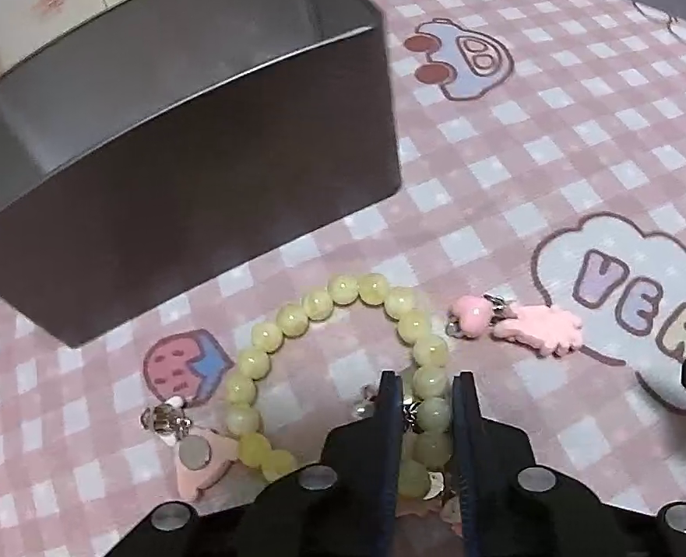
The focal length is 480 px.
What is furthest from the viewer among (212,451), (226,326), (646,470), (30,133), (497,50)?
(497,50)

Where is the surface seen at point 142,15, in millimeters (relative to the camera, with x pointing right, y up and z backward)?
(-83, 100, -157)

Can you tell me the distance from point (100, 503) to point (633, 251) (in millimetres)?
190

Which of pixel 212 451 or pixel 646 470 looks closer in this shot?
pixel 646 470

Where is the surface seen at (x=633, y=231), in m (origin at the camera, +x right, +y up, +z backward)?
(0.096, 0.016, -0.139)

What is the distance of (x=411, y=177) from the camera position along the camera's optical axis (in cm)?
16.6

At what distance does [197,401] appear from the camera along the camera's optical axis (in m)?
0.138

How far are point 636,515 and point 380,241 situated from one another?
112 mm

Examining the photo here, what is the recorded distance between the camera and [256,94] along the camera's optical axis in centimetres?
11.0

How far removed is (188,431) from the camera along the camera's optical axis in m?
0.133

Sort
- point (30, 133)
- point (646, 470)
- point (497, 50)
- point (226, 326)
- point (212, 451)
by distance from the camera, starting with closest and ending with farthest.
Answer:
point (646, 470), point (212, 451), point (226, 326), point (30, 133), point (497, 50)

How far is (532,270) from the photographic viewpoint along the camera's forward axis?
140 mm

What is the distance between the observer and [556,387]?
121 mm

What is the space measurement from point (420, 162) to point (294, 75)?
0.071 m

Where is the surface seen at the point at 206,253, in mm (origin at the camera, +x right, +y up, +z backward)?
(-44, 8, -149)

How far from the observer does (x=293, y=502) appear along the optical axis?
2.88 inches

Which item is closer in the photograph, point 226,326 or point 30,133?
point 226,326

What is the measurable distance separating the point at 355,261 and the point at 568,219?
0.236 feet

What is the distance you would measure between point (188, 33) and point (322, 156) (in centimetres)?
9.4

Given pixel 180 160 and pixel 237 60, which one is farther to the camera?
pixel 237 60

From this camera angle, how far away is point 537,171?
0.520ft

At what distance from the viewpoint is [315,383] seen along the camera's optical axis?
0.135 metres

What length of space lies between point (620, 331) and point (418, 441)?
68 millimetres
